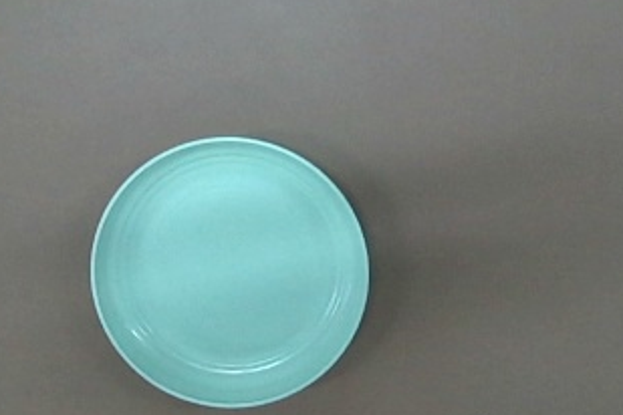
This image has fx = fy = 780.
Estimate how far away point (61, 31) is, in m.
0.565
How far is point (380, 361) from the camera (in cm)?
58.2
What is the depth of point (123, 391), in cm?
59.2
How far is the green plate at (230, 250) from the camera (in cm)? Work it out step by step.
True size: about 19.8 cm
Opposite edges: (91, 271), (367, 271)
Apparent size = 367 - 91 = 276 px
Distance = focal length * true size / apparent size = 780 * 19.8 / 276 = 56.0 cm
